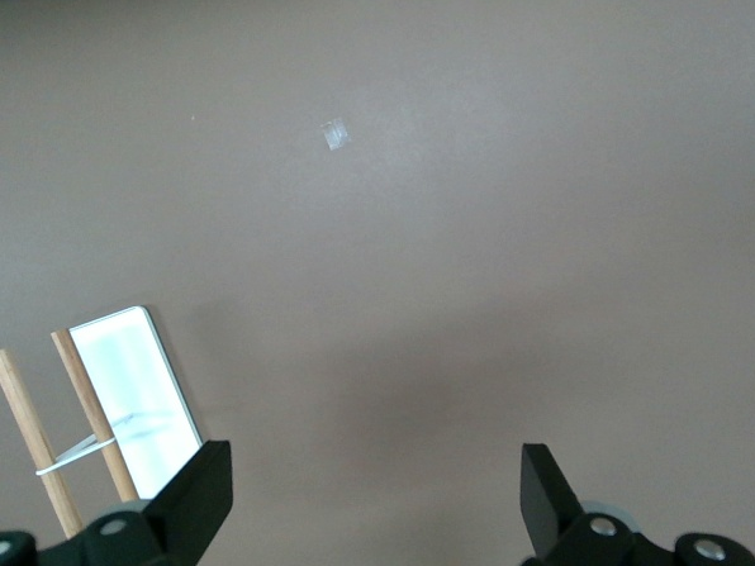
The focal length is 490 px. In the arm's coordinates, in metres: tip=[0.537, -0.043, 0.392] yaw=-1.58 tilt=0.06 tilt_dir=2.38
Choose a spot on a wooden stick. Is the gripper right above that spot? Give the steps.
Wooden stick: at (15, 391)
Spot straight below the gripper: (413, 277)
Gap right in the image ≈ -0.358 m
Gap up in the image ≈ -0.079 m
Image right, in the arm's axes = (cos(yaw), sin(yaw)) = (cos(-1.58), sin(-1.58)) = (-0.009, -1.000)
Image up, in the arm's axes = (-sin(yaw), cos(yaw)) = (1.000, -0.009)
Move = gap right × image right + gap up × image up = -0.358 × (-0.009, -1.000) + (-0.079) × (1.000, -0.009) = (-0.076, 0.359) m
Goal = tip + move = (0.537, -0.043) + (-0.076, 0.359) = (0.461, 0.316) m
Distance to move = √((-0.076)² + 0.359²) = 0.367 m
Lined up (within 0.02 m)? 0.367 ≥ 0.02, so no
